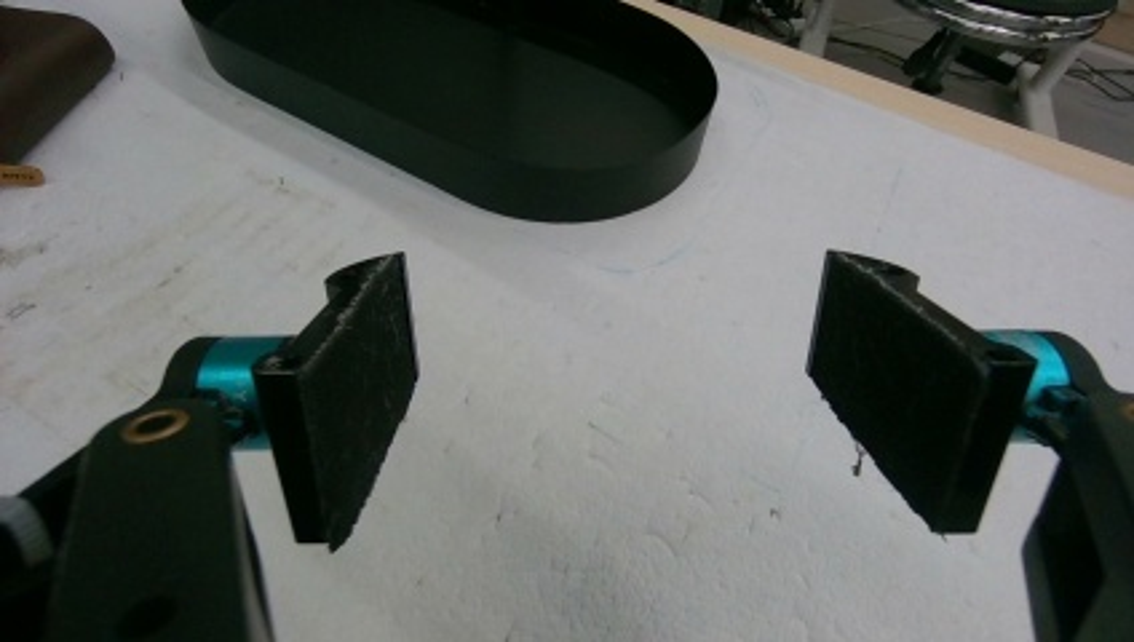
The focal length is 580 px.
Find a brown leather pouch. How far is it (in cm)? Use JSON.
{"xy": [57, 54], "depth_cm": 27.2}
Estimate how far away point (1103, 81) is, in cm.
167.8
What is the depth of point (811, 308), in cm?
23.2
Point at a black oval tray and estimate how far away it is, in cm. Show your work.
Location: (533, 100)
Edges: (287, 111), (710, 111)
Size in pixels = 710 - 287 = 423 px
Real size ≈ 20.8 cm
Depth = focal length × real size / size in pixels = 580 × 20.8 / 423 = 28.5 cm
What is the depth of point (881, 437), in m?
0.09
